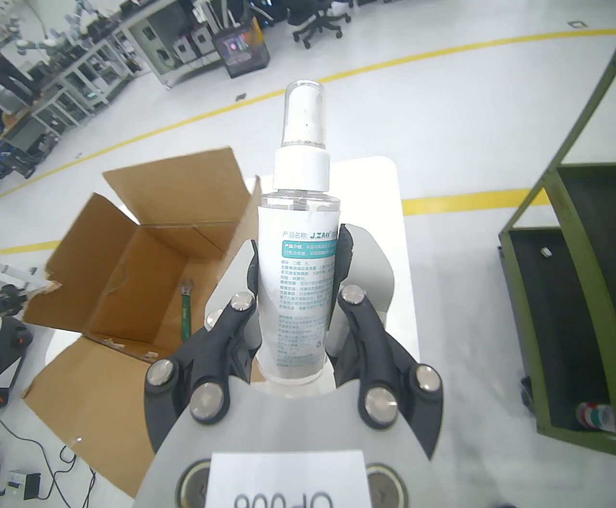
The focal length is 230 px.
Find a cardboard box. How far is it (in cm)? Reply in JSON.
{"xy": [118, 272], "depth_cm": 45.1}
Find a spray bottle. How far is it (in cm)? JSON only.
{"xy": [298, 217], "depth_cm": 10.1}
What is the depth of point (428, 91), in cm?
151.1
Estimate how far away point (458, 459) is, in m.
0.677
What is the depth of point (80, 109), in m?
3.897
